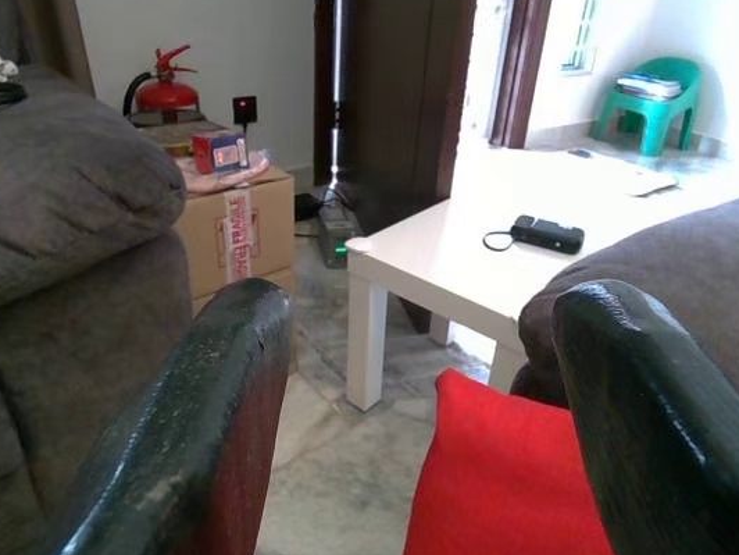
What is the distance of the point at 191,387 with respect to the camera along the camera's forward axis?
65 mm

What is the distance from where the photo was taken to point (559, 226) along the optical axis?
0.94 meters

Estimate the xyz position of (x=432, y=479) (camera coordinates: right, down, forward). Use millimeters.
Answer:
(40, 128, 357)

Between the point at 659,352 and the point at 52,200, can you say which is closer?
the point at 659,352

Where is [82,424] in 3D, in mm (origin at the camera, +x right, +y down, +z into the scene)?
(-342, 176, 680)

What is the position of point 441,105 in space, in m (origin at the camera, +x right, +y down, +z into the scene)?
(0.134, -0.322, 1.040)

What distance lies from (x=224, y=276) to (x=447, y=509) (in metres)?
0.69

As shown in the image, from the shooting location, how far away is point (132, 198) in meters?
0.58

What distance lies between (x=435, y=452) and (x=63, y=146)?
0.48 meters

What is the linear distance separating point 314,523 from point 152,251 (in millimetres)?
481

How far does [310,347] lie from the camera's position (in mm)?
1207

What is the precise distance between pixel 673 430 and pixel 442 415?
32.0cm

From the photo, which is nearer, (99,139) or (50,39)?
(99,139)

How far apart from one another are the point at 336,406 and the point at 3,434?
561mm

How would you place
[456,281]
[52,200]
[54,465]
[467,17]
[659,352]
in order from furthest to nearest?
[467,17] → [456,281] → [54,465] → [52,200] → [659,352]

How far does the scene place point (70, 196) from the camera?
54.6 centimetres

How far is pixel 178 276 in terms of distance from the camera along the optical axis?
68.4 cm

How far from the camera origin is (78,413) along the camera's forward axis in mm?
670

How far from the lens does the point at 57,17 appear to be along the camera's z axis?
1.17 meters

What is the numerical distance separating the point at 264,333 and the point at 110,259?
1.949ft

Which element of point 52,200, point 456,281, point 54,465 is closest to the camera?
point 52,200

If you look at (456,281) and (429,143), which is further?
(429,143)

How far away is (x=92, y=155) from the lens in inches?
22.70
